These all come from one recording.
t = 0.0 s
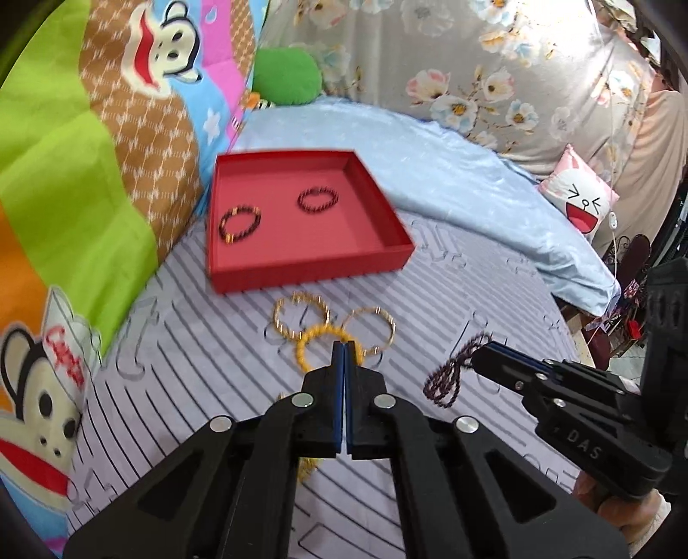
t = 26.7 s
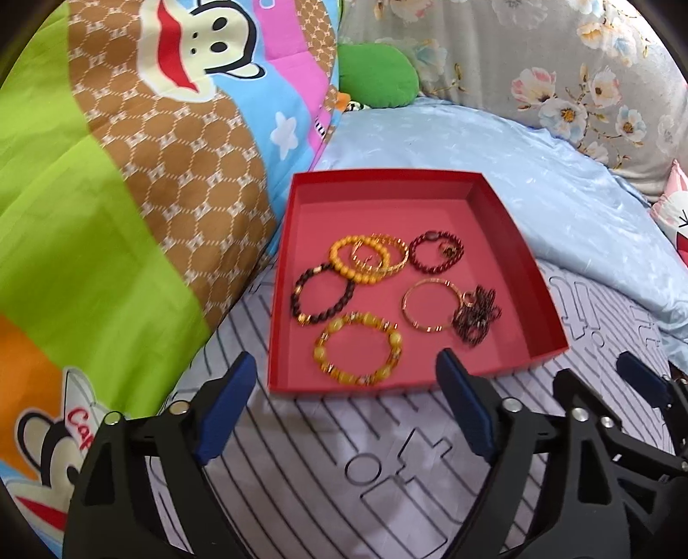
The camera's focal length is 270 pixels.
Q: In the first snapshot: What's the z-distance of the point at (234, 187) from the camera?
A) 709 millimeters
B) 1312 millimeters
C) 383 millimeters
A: C) 383 millimeters
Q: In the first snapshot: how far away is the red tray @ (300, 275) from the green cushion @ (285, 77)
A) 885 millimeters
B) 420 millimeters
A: A) 885 millimeters
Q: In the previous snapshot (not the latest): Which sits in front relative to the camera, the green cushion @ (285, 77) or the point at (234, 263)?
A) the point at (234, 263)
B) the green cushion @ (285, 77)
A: A) the point at (234, 263)
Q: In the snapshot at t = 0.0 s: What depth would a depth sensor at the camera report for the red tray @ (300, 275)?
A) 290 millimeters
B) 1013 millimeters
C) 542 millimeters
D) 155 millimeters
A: A) 290 millimeters
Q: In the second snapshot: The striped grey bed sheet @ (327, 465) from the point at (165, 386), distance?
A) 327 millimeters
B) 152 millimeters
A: B) 152 millimeters
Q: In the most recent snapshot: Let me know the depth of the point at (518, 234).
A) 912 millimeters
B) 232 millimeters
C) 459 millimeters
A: B) 232 millimeters
